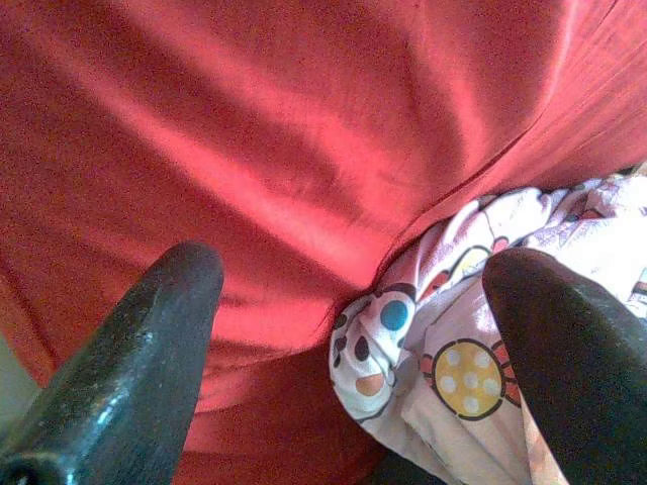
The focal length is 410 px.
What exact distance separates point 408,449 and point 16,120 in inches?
16.53

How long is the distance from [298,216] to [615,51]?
21.3 centimetres

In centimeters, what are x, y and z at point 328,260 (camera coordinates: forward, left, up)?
(23.8, -0.3, -1.0)

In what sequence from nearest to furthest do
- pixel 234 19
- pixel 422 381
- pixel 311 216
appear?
pixel 234 19
pixel 311 216
pixel 422 381

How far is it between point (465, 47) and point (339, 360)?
299 millimetres

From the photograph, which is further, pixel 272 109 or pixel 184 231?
pixel 184 231

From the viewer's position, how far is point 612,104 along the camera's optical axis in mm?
335

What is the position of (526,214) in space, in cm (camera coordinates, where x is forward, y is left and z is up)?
(46.0, -23.1, 3.2)

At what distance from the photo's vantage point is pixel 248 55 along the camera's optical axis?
0.367ft

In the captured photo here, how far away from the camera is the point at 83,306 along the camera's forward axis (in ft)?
0.61

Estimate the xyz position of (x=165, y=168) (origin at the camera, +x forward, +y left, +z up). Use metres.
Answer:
(0.129, 0.050, 0.024)

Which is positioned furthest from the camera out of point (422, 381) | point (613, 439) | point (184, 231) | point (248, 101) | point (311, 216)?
point (422, 381)

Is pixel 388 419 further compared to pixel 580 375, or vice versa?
pixel 388 419

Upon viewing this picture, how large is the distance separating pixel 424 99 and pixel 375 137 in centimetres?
2.3

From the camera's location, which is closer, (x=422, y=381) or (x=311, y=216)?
(x=311, y=216)

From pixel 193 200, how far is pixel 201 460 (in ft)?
1.22

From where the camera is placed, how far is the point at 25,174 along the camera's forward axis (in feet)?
0.40

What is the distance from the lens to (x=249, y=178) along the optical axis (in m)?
0.15

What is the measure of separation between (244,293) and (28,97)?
14.2cm

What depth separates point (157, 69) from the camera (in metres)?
0.10

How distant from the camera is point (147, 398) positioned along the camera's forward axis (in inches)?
2.37

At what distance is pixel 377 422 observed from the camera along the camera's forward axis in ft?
1.32

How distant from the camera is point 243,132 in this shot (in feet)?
0.43
